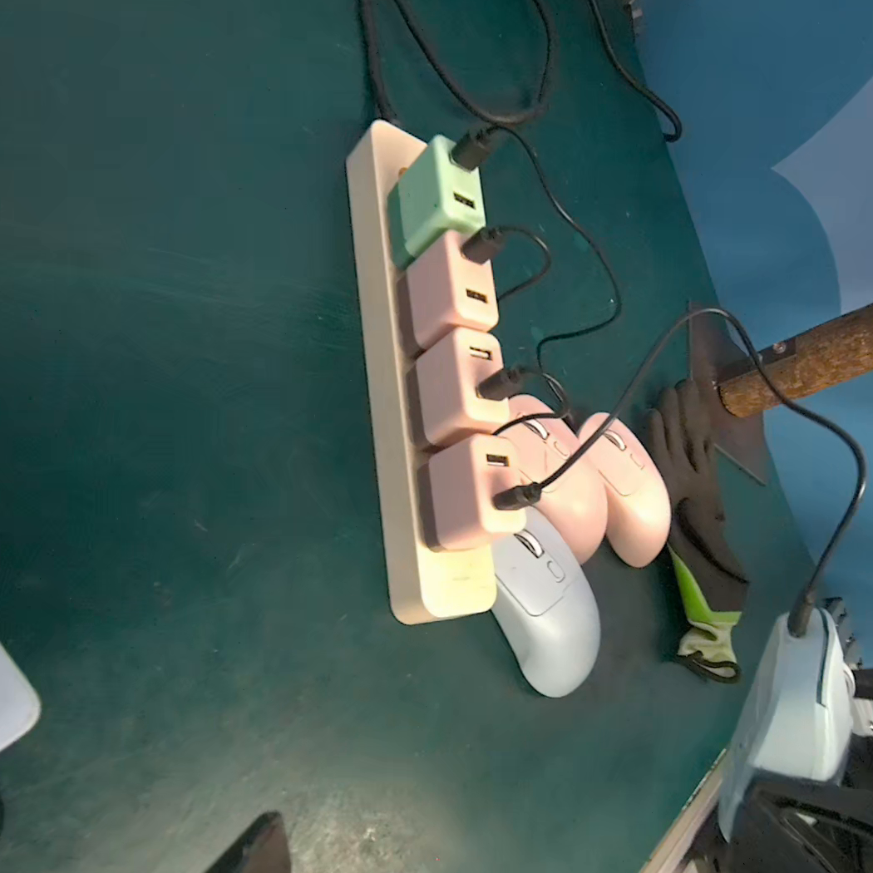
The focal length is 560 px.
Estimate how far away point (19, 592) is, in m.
0.183
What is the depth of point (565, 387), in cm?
39.3
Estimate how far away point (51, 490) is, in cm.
19.3
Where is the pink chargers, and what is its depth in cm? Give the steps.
Position in the image: (456, 389)
Edges: (450, 331), (469, 435)
Apparent size = √((469 - 450)² + (435 - 331)²) = 106 px
Real size ≈ 4.2 cm
Distance from the camera = focal length · real size / apparent size = 560 · 4.2 / 106 = 22.2 cm
